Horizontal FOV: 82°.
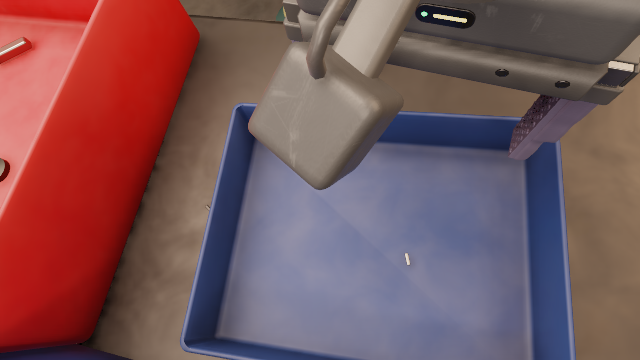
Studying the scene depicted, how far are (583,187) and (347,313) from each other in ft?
0.752

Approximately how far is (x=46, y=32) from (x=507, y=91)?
53.4cm

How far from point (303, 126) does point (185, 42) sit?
375 mm

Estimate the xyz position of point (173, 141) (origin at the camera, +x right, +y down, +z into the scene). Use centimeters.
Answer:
(-15.3, -4.0, 38.8)

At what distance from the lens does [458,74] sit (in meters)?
0.147

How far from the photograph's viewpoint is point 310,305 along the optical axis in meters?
0.314

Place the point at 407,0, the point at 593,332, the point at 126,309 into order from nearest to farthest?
the point at 407,0 < the point at 593,332 < the point at 126,309

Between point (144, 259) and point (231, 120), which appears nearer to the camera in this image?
point (231, 120)

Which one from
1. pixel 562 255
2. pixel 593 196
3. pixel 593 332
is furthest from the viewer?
pixel 593 196

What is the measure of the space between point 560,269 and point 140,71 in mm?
372

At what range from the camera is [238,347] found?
0.945 feet

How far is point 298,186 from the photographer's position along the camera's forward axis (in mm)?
350

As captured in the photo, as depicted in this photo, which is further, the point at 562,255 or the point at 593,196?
the point at 593,196

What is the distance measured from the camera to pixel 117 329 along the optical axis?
0.332 metres

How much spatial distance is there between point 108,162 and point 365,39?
302 mm

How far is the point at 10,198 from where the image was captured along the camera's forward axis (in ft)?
0.785

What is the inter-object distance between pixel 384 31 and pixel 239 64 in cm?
35.7

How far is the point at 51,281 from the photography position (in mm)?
279

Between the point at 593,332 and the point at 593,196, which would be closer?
the point at 593,332

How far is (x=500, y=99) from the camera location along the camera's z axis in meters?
0.356

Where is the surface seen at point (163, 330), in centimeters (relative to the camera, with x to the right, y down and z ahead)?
(-13.8, 13.2, 32.7)

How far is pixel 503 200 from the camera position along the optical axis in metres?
0.321

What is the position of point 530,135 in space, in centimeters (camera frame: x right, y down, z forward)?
(11.0, -2.3, 19.4)
